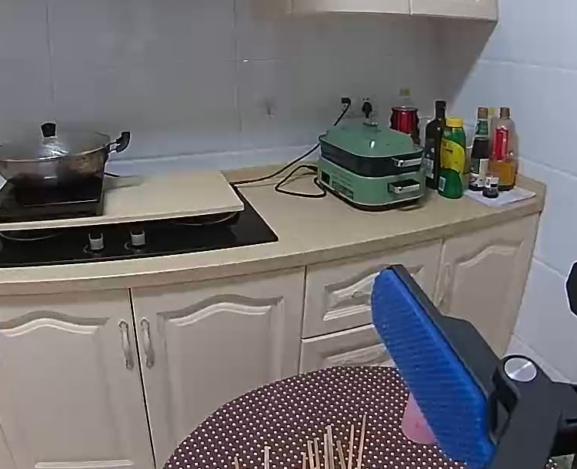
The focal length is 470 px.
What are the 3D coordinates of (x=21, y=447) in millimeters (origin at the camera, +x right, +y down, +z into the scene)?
(-681, 633, 1080)

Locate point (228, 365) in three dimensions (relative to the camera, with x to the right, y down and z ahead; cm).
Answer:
(-13.8, 33.0, 116.0)

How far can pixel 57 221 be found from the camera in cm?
100.3

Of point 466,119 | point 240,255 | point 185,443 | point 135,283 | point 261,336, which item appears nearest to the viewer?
point 185,443

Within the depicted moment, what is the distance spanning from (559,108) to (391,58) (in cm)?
65.0

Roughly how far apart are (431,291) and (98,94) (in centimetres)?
115.0

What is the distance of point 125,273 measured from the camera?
38.15 inches

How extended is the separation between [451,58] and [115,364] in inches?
59.69

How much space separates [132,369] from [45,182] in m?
0.508

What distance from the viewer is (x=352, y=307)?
3.999 ft

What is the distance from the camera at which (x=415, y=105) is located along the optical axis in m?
1.594

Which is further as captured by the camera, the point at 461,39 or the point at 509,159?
the point at 461,39

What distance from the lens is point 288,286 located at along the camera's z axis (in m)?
1.122

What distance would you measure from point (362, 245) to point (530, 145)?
0.699m

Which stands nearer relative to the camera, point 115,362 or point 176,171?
point 115,362

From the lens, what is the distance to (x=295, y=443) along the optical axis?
673 millimetres

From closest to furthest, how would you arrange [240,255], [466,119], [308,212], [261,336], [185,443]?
[185,443]
[240,255]
[261,336]
[308,212]
[466,119]

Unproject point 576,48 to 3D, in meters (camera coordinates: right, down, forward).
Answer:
(0.850, -0.452, 1.098)

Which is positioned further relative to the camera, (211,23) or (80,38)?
(211,23)

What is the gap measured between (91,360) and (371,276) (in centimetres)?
70.5

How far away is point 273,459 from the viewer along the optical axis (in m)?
0.641

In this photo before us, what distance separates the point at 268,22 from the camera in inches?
55.91

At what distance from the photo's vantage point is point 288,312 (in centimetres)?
115.3
